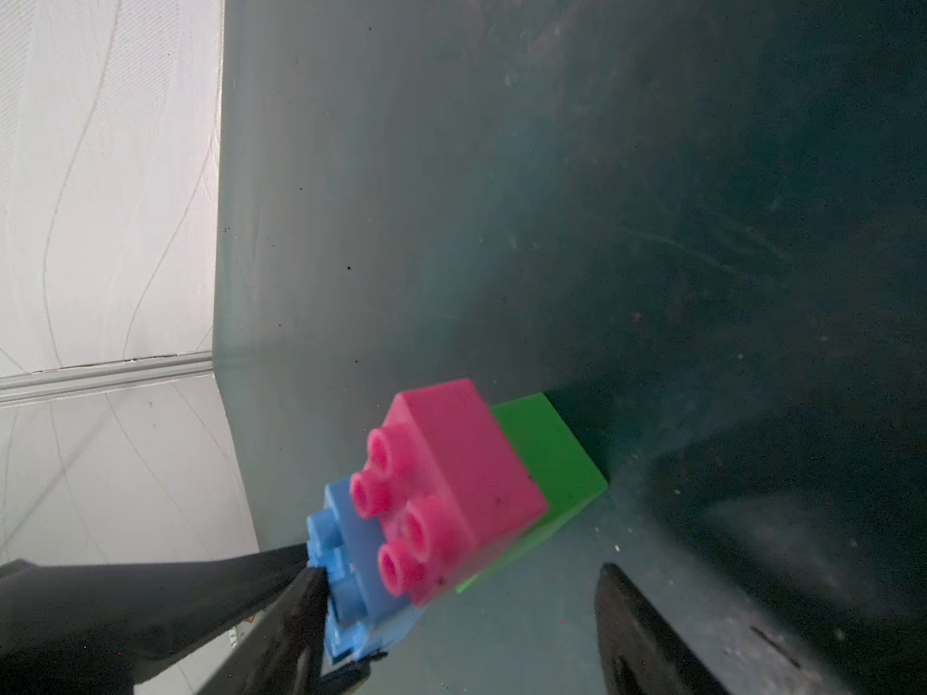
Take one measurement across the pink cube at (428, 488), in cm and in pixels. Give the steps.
Physical size ≈ 3.6 cm
Endpoints: (379, 519), (507, 440)
Size in pixels = sqrt((507 - 379)^2 + (519 - 440)^2) = 150 px
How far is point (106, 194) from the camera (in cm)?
49.7
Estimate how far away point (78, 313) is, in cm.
60.5
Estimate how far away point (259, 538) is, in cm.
61.7
